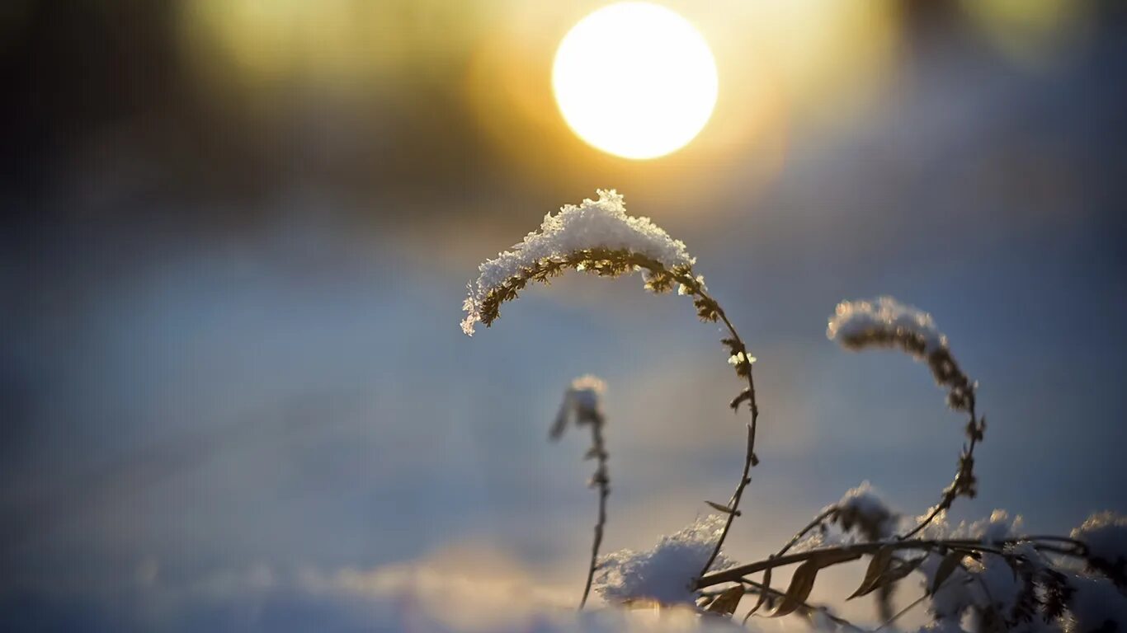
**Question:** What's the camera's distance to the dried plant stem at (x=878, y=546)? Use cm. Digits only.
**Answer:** 26.0

